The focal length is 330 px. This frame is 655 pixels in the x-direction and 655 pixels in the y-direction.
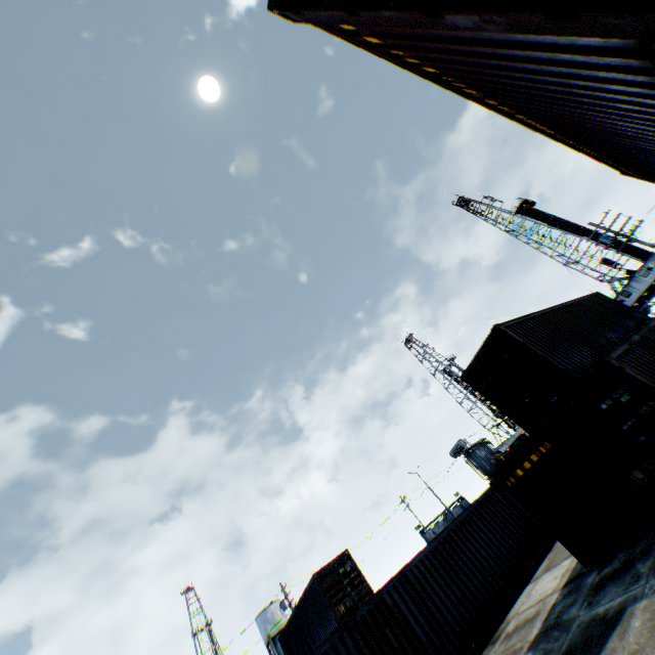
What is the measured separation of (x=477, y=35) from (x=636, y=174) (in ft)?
34.2

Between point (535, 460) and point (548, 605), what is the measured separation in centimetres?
378

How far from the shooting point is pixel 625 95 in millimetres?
2365

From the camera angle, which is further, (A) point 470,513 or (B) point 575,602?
(A) point 470,513

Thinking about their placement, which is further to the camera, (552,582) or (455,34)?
(552,582)

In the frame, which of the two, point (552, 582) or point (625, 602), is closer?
point (625, 602)

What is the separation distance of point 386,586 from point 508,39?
45.6 feet

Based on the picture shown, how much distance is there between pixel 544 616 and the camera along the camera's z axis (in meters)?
8.56

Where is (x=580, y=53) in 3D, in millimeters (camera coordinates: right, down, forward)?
(1434, -1549, 1854)

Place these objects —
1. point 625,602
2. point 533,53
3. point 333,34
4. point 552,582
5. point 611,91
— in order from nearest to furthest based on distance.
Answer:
point 533,53 < point 611,91 < point 333,34 < point 625,602 < point 552,582

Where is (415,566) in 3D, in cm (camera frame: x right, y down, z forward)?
(316, 863, 1182)

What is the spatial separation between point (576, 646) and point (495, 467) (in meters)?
24.8

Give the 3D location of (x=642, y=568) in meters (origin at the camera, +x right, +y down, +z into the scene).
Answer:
(6.36, 4.87, 6.62)

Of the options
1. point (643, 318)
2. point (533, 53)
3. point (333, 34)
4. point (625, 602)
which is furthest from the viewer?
point (643, 318)

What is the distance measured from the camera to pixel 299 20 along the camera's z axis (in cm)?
281

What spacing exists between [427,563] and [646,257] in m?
47.1

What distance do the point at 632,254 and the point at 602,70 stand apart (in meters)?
52.6

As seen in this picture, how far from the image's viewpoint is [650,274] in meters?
35.4

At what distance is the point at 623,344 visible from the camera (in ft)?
30.0

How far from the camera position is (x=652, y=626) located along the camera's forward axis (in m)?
5.02

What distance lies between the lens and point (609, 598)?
6711mm

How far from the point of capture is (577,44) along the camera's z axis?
1.73 m

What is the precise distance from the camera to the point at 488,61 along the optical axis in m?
2.55
